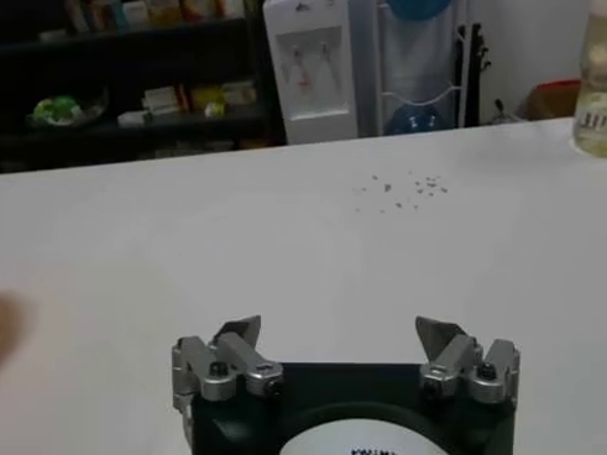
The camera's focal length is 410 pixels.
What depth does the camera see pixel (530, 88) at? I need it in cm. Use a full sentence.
The distance between the lens and pixel (530, 88) is 184.7 centimetres.

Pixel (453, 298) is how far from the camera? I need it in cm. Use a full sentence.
Looking through the camera, pixel (453, 298) is about 36.9 centimetres away.

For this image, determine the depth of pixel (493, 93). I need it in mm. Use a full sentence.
Pixel (493, 93) has a depth from the camera of 1877 millimetres.

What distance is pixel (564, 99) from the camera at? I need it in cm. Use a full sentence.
Pixel (564, 99) appears at a camera distance of 177.1 centimetres.

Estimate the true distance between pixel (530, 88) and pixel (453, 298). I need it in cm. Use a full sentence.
The actual distance between pixel (530, 88) and pixel (453, 298) is close to 188.0 centimetres.

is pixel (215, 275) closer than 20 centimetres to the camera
no

